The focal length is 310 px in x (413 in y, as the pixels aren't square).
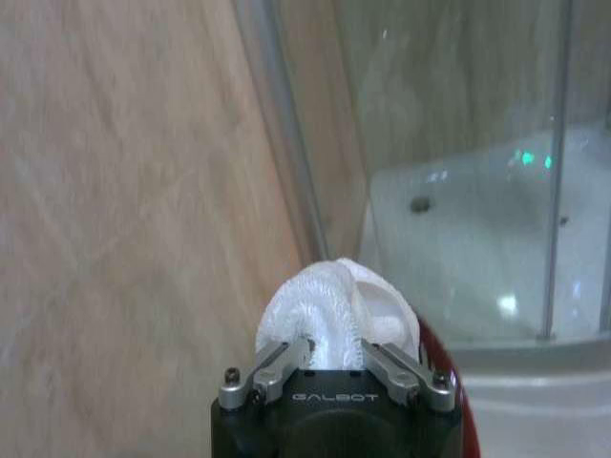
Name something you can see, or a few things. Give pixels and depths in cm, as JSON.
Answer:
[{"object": "towel", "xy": [337, 302], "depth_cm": 16.3}]

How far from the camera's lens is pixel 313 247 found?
551 mm

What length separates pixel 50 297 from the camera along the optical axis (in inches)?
8.84

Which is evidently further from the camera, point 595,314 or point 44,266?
point 595,314

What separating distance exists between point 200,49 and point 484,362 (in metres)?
0.624

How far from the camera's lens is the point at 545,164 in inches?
17.12

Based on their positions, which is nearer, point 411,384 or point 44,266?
point 411,384

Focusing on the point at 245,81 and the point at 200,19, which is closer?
the point at 200,19

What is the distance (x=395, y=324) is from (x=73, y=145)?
263mm

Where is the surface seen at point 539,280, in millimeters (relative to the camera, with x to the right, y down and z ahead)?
(377, 58, 505)

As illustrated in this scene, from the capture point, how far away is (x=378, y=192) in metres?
0.515

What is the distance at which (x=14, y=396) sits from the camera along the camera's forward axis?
0.674 feet

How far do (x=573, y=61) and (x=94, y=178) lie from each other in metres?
0.542

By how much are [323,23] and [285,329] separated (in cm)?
37.5

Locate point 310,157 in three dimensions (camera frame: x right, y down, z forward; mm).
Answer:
(1, -93, 512)

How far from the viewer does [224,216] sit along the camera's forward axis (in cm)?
40.6

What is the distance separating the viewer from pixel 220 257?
1.302 ft

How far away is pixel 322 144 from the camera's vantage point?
1.645 ft
